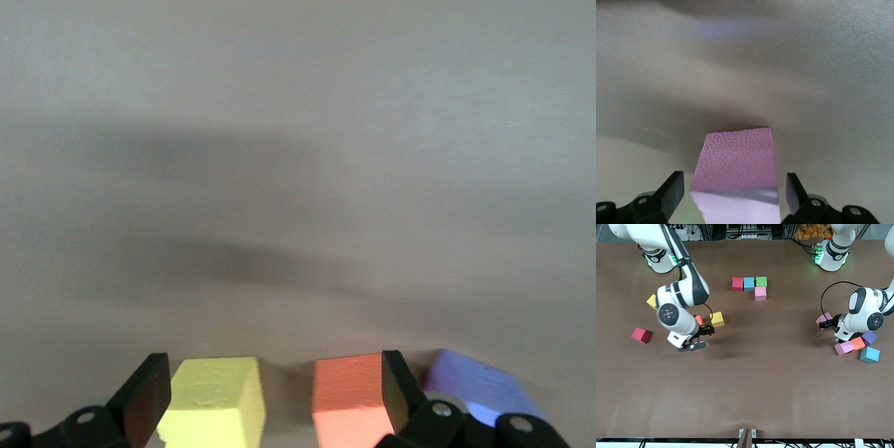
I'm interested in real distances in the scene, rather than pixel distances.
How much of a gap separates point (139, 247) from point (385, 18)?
240mm

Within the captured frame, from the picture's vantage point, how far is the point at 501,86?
0.23 m

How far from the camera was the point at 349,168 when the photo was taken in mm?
253

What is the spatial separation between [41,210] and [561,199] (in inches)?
15.18

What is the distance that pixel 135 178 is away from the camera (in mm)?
268

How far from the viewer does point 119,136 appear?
10.29 inches

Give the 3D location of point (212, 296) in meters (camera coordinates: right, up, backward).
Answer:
(-0.070, -0.056, -0.287)

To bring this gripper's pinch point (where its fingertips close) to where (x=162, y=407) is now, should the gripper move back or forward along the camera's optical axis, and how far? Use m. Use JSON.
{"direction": "back", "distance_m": 0.023}

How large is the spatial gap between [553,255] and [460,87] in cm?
13.7

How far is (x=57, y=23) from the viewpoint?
24.6 centimetres

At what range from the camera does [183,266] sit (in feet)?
0.93

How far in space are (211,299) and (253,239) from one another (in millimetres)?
63

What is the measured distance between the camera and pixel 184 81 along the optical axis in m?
0.25

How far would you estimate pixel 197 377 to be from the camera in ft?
0.92

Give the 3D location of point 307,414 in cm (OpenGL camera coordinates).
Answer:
(0.6, -16.1, -30.8)

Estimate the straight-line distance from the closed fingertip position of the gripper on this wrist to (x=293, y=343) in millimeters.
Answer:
132

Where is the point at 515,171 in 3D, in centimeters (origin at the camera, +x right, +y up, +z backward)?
(14.7, 3.7, -24.4)

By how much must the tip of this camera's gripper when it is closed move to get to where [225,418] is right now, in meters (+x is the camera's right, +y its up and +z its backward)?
(-0.041, -0.072, -0.081)

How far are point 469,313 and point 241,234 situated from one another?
0.602 ft

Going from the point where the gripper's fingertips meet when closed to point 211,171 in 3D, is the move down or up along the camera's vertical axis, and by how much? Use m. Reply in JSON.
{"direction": "up", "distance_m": 0.098}

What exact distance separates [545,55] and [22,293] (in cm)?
43.1

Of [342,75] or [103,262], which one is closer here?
[342,75]

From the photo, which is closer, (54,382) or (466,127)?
(466,127)

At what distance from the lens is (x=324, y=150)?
251 millimetres

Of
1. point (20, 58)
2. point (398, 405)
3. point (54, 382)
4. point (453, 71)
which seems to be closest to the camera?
point (398, 405)

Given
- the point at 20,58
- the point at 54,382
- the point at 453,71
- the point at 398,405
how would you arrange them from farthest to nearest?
the point at 54,382, the point at 20,58, the point at 453,71, the point at 398,405
